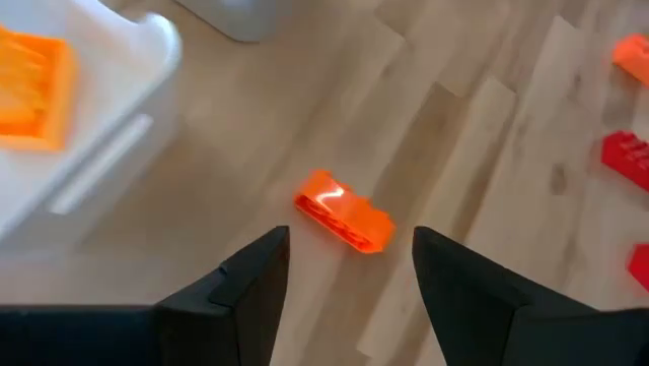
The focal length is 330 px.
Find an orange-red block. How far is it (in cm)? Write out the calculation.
Pixel: (344, 214)
Endpoints: (304, 183), (389, 243)
Span in the image = √((389 - 304)² + (243 - 183)²) = 104 px
Actual span ≈ 6.6 cm
Distance = focal length × actual span / span in the image = 330 × 6.6 / 104 = 20.9 cm
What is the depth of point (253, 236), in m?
0.219
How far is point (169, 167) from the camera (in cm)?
21.5
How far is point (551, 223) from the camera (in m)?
0.291
